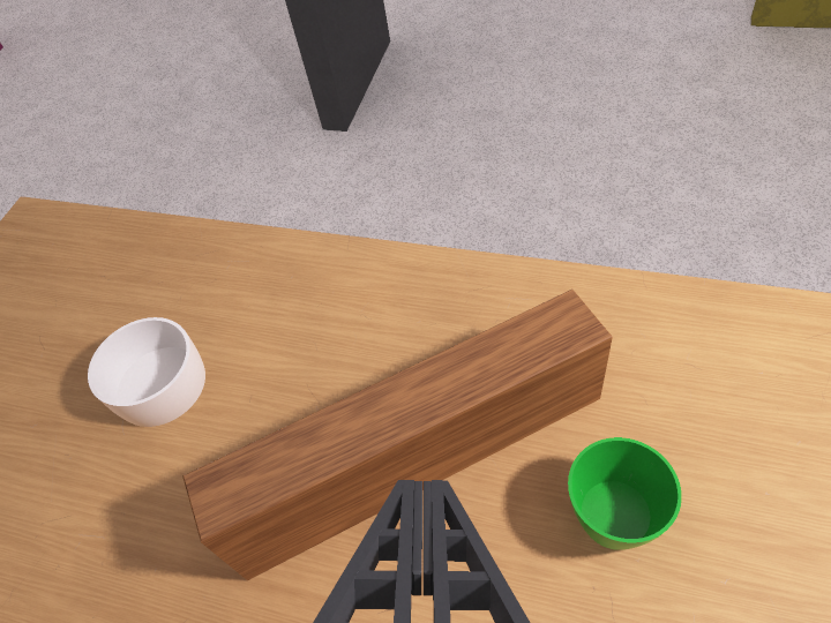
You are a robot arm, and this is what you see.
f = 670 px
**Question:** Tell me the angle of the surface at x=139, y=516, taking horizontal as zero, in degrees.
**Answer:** ~0 deg

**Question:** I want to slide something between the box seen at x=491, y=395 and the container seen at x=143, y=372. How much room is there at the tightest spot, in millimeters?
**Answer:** ~83 mm

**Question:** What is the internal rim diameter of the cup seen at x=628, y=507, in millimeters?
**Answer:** ~51 mm

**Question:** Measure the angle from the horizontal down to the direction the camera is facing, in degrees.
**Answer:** ~53 deg

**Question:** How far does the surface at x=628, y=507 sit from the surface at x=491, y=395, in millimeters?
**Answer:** ~104 mm

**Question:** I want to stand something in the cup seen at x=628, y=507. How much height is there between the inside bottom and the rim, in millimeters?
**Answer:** ~37 mm

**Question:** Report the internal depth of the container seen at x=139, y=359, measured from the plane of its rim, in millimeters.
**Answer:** ~30 mm

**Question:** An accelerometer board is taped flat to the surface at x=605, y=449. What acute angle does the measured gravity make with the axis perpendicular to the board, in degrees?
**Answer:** ~81 deg

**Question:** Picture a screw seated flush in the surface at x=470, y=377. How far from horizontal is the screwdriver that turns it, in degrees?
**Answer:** ~90 deg

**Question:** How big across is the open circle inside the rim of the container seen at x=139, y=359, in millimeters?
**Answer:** ~62 mm

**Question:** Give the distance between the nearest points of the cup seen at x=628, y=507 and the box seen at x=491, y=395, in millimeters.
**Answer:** ~36 mm

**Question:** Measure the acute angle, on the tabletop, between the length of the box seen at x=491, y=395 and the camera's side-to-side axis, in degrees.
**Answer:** ~26 deg

